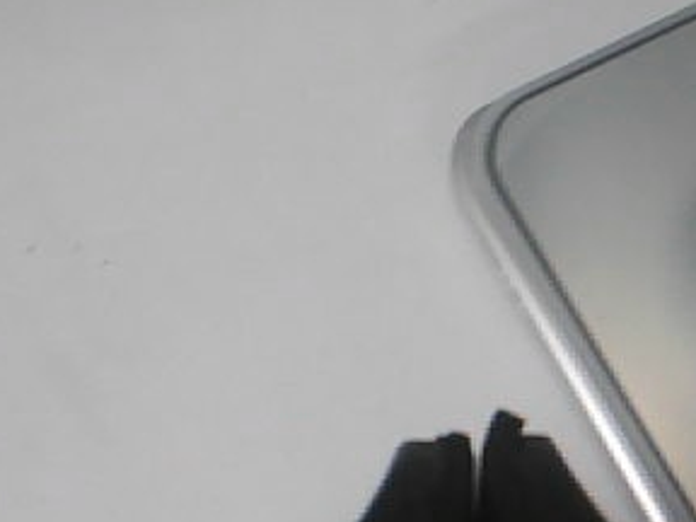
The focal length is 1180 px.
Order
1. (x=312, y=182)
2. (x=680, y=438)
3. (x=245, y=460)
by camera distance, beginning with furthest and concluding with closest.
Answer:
(x=312, y=182) > (x=245, y=460) > (x=680, y=438)

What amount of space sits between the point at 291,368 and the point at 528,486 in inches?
9.07

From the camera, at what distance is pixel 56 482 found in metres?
0.327

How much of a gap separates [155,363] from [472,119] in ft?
0.362

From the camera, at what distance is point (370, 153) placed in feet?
1.151

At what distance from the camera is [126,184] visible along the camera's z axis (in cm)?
35.3

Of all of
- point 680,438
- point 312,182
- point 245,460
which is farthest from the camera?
point 312,182

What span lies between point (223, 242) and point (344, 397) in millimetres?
57

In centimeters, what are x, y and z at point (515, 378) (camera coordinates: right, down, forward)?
(4.7, 3.3, 32.7)

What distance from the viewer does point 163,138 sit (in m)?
0.356

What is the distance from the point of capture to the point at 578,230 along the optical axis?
30.3 cm

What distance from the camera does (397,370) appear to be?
33.1 centimetres

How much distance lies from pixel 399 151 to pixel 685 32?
0.293 ft

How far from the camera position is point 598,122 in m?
0.310

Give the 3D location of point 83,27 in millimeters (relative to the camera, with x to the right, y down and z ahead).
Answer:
(-79, -71, 369)

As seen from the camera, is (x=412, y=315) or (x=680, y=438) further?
(x=412, y=315)

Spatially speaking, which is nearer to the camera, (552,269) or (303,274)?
(552,269)

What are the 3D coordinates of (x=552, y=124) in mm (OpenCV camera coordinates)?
(54, -36, 311)

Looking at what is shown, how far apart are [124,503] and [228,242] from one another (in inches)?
3.02

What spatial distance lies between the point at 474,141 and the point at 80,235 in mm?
117

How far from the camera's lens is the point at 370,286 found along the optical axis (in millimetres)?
339

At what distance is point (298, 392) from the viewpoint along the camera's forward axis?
0.331 metres
